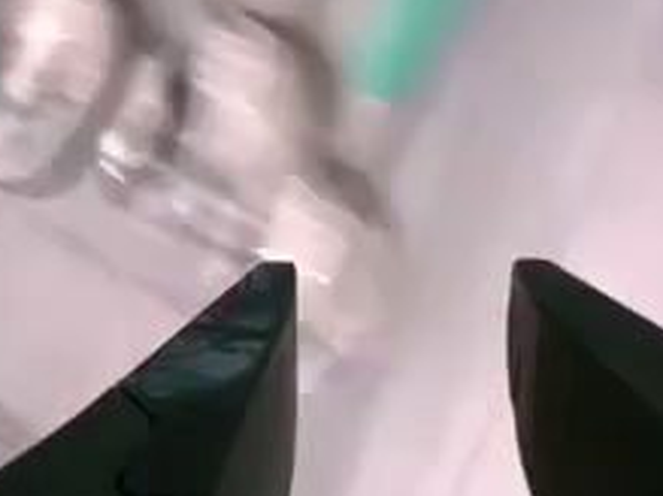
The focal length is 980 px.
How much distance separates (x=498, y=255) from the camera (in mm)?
231

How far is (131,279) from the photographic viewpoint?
0.28 metres

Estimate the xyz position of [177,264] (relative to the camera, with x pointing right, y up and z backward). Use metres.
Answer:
(-0.042, -0.004, -0.270)

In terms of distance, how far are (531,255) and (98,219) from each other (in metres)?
0.12

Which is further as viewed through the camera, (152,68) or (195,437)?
(152,68)

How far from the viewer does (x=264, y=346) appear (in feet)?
0.27

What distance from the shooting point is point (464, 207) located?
0.23 m

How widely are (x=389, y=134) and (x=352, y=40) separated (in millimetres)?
24

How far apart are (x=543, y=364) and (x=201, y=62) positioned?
0.524 feet

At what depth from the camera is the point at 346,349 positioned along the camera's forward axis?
0.23m

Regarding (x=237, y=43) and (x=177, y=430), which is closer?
(x=177, y=430)

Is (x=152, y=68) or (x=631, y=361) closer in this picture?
(x=631, y=361)

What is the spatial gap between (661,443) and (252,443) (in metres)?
0.03

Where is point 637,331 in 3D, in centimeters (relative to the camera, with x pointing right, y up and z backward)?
(2.7, -0.7, -8.8)

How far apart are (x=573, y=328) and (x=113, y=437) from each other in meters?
0.04

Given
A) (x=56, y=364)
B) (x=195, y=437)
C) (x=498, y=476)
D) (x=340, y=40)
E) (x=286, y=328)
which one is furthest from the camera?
(x=56, y=364)

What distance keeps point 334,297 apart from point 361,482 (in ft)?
0.20

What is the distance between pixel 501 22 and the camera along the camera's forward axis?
212mm

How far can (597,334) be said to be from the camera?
0.284ft

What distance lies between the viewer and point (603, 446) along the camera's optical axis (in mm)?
80

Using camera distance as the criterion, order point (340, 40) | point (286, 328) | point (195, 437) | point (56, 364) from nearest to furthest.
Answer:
point (195, 437) < point (286, 328) < point (340, 40) < point (56, 364)

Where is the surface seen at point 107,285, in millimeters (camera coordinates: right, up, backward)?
(-64, -10, -282)

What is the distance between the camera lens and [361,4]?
216 mm
